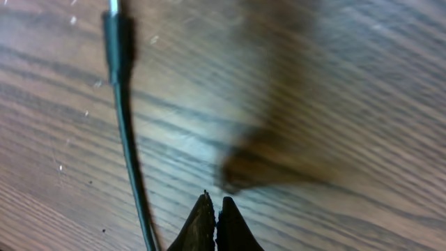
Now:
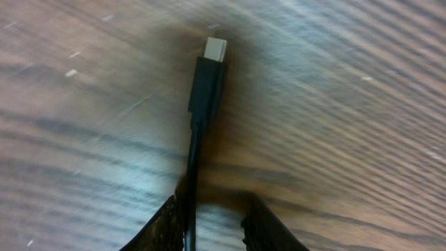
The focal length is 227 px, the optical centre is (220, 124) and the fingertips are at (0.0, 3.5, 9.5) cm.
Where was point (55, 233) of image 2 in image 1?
[77, 163]
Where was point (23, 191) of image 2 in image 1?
[50, 125]
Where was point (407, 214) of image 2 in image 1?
[411, 191]
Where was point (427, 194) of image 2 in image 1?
[441, 173]
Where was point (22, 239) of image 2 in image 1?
[56, 163]
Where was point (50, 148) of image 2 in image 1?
[65, 91]
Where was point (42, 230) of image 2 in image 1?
[68, 159]
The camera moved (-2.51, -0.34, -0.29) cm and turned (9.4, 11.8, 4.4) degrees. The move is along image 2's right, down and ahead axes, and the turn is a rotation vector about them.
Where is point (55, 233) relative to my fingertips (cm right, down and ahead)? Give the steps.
In image 1: (77, 163)
Lens distortion: small
Corrected for the turn = (77, 163) rotated by (-9.4, -11.8, -4.4) degrees = (-4, 230)
Disparity in x = -4 - 55 = -59 px
Pixels from centre = -4 - 220 = -224 px
Depth = (focal length · move right - pixels from centre · move ahead) / disparity = (227 · (-2.51) - (-224) · (-0.29)) / (-59) = (-569.77 - 64.96) / (-59) = -634.73 / (-59) = 10.8 cm
Right of the camera ≈ -8.0 cm
Down from the camera ≈ 5.3 cm
From the fingertips = (right, down, depth) - fingertips = (-8.0, 5.3, 10.8) - (0.0, 3.5, 9.5) = (-8.0, 1.8, 1.3) cm
Between the fingers? no
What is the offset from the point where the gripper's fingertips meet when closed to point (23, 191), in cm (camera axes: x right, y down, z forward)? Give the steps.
In image 1: (50, 125)
Lens distortion: small
Corrected for the turn = (50, 125) rotated by (-9.4, -11.8, -4.4) degrees = (-41, 185)
Disparity in x = -41 - 23 = -64 px
Pixels from centre = -41 - 220 = -261 px
Depth = (focal length · move right - pixels from centre · move ahead) / disparity = (227 · (-2.51) - (-261) · (-0.29)) / (-64) = (-569.77 - 75.69) / (-64) = -645.46 / (-64) = 10.1 cm
Right of the camera = (x - centre x) · depth / focal length = (23 - 220) · 10.1 / 227 = -8.8 cm
Down from the camera = (y - centre y) · depth / focal length = (191 - 124) · 10.1 / 227 = 3.0 cm
From the fingertips = (right, down, depth) - fingertips = (-8.8, 3.0, 10.1) - (0.0, 3.5, 9.5) = (-8.8, -0.5, 0.6) cm
Between the fingers? no
